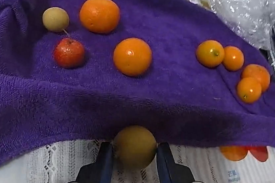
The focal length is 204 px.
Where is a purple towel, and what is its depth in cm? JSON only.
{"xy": [78, 99], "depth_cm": 10.5}
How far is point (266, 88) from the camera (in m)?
0.23
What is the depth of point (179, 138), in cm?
14.7
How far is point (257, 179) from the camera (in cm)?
16.3
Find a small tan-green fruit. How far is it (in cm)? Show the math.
Position in the image: (134, 147)
Endpoints: (123, 129), (147, 166)
Span in pixels = √((147 - 123)² + (166 - 129)²) = 44 px
Real span ≈ 2.6 cm
Depth = focal length × real span / span in pixels = 204 × 2.6 / 44 = 12.1 cm
